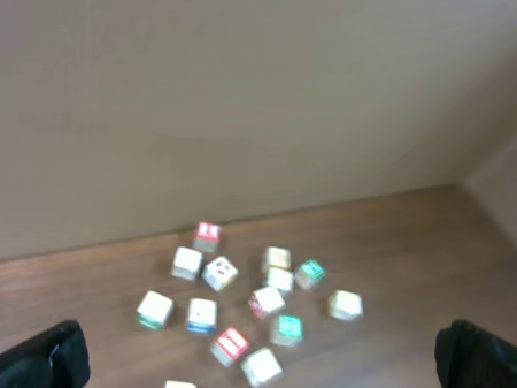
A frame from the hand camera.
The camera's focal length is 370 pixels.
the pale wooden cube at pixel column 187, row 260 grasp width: 4cm
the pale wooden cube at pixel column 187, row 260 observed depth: 50cm
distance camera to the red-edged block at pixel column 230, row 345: 45cm
